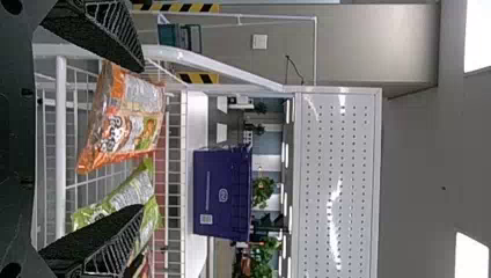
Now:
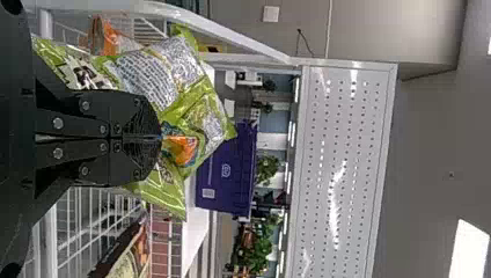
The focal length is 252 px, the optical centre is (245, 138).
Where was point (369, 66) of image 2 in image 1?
[356, 91]
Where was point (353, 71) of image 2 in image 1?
[341, 96]
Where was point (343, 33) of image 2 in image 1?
[328, 56]
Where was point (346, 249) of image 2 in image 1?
[349, 269]
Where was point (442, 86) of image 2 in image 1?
[426, 102]
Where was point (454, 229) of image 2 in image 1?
[454, 244]
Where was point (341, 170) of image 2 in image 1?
[337, 190]
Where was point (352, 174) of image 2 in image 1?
[348, 193]
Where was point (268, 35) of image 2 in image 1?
[257, 61]
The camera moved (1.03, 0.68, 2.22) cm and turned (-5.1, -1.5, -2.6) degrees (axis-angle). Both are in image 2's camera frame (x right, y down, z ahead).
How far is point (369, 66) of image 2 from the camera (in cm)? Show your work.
Same point in image 1: (356, 91)
Lens distortion: small
With the camera's turn undone = (356, 91) rotated by (5.1, 1.5, 2.6) degrees = (369, 72)
Disparity in y = 72 - 66 = 6 px, too small to triangulate
Depth ≈ 49.9 cm
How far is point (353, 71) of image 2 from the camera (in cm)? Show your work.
Same point in image 1: (341, 96)
Lens distortion: small
With the camera's turn undone = (341, 96) rotated by (5.1, 1.5, 2.6) degrees = (353, 77)
Disparity in y = 77 - 71 = 6 px, too small to triangulate
Depth ≈ 50.1 cm
